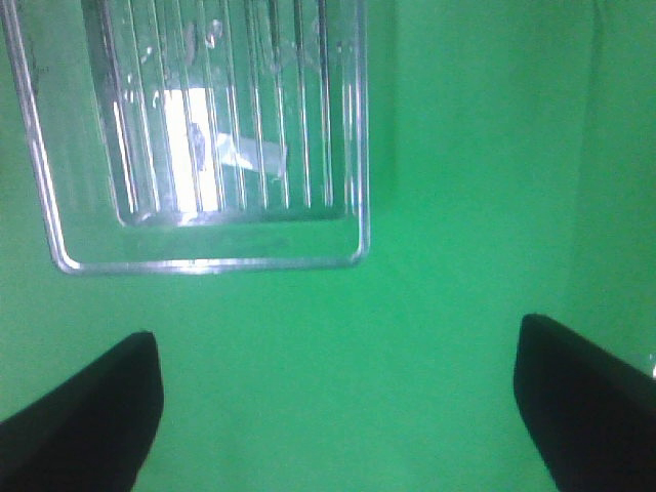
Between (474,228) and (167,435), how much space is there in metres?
0.214

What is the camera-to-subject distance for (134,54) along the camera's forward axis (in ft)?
0.801

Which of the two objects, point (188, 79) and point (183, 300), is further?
point (183, 300)

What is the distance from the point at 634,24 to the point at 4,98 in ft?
0.984

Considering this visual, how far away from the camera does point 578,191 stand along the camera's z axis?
0.855 ft

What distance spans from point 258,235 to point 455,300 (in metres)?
0.112

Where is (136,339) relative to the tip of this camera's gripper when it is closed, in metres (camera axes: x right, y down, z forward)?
(-0.042, -0.007, -0.009)

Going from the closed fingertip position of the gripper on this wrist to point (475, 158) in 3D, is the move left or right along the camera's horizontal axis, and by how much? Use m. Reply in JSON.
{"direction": "right", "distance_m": 0.073}

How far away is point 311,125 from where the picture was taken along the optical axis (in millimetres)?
252

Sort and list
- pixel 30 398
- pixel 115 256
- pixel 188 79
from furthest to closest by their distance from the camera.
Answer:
pixel 30 398 > pixel 115 256 > pixel 188 79

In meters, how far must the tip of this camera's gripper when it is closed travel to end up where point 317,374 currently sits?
0.180

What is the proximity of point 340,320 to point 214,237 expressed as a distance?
82 millimetres

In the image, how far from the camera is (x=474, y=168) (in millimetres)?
258

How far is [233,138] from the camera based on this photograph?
255 mm

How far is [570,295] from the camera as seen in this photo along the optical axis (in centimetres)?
27.7

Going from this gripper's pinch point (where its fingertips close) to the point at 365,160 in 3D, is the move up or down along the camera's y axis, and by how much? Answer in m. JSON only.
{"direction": "up", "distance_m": 0.065}

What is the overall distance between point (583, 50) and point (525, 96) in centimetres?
3.2

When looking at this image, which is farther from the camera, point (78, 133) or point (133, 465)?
point (78, 133)

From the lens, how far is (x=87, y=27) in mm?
239

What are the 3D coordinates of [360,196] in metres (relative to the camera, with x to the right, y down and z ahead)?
(0.016, -0.016, 0.256)

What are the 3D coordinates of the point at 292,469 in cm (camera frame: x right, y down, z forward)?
(-2.1, 14.6, 31.1)

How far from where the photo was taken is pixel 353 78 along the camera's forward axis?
24.4cm

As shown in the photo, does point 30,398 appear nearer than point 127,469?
No

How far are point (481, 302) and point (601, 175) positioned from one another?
0.288 ft

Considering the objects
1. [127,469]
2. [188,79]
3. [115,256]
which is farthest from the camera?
[115,256]

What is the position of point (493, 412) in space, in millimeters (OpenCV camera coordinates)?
(95, 106, 297)

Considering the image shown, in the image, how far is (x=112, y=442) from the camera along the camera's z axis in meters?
0.096
